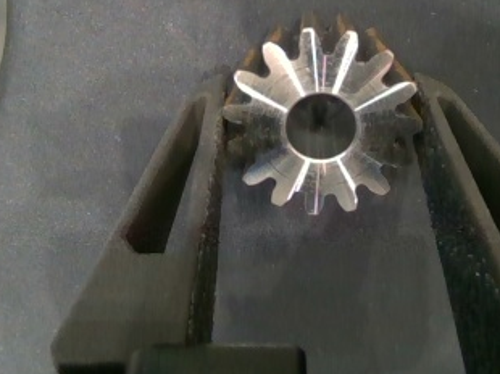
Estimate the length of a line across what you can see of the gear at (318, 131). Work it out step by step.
Physical span ≈ 3.6 cm
Edges: (315, 213), (322, 47)
Apparent span = √((322 - 315)² + (213 - 47)²) = 166 px
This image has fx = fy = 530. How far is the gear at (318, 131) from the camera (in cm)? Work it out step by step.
Depth = focal length · physical span / apparent span = 530 · 3.6 / 166 = 11.5 cm
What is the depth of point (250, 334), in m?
0.162
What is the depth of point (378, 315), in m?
0.157
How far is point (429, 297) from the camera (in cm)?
15.3
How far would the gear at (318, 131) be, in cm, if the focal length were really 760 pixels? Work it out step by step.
Depth = focal length · physical span / apparent span = 760 · 3.6 / 166 = 16.5 cm
